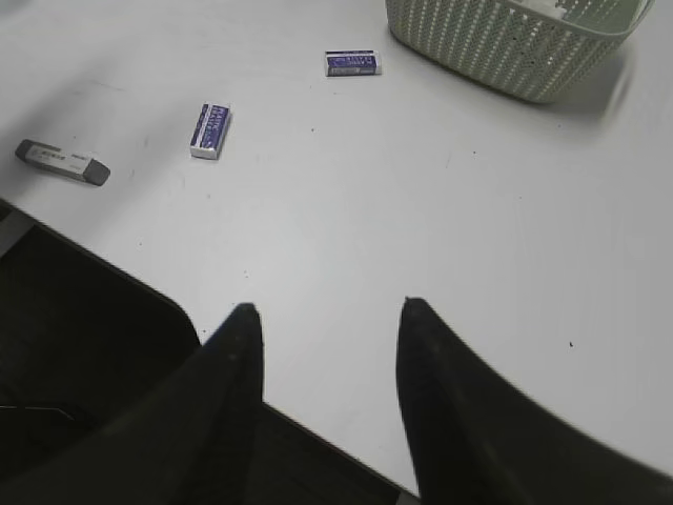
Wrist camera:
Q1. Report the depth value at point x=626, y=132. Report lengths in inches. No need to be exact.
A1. 17 in

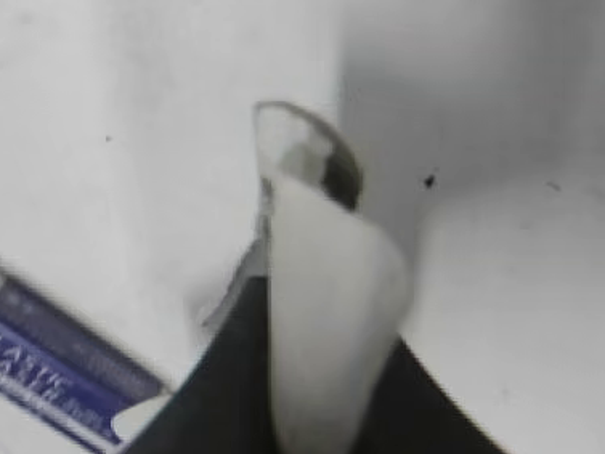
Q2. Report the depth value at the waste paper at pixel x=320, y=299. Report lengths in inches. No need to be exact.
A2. 4 in

